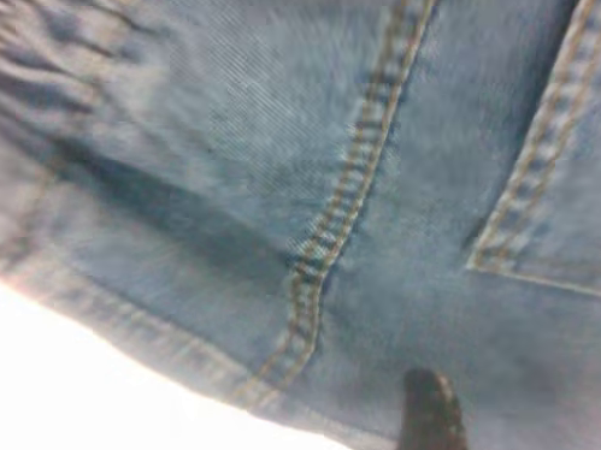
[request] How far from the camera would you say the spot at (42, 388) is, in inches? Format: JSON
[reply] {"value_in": 10.3}
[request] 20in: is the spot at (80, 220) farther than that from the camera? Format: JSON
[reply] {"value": false}
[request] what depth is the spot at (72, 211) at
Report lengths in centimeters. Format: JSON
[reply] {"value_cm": 23.5}
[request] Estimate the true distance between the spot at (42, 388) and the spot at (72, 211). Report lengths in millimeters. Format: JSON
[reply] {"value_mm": 70}
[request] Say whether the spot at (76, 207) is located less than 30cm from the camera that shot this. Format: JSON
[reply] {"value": true}
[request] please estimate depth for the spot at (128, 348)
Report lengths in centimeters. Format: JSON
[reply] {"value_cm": 25.4}
